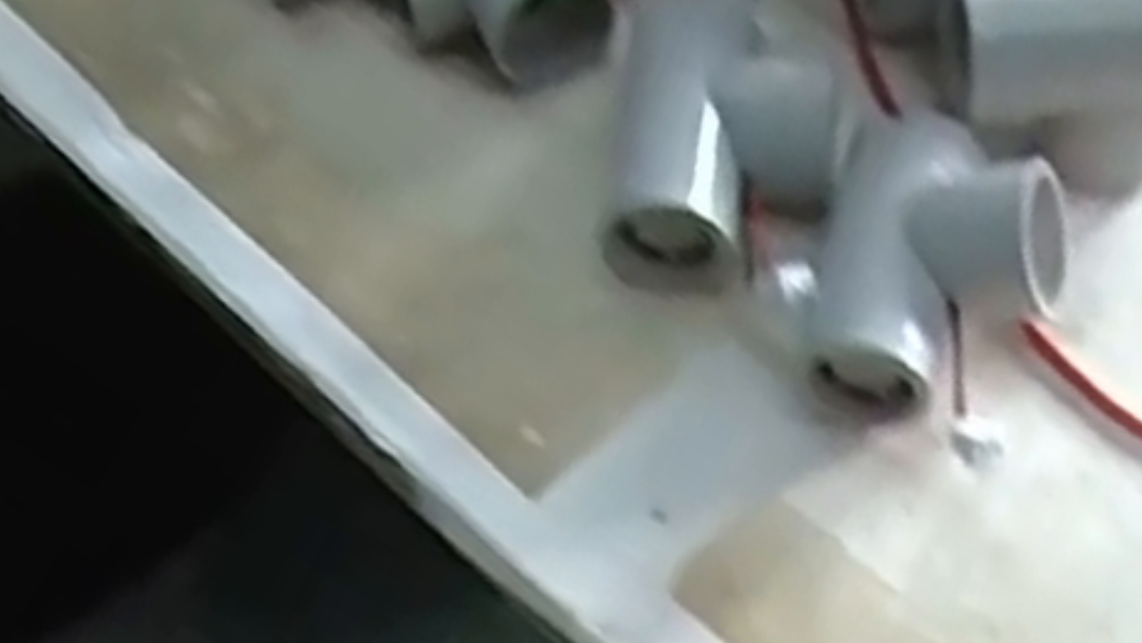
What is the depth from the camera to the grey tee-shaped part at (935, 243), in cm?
42.6
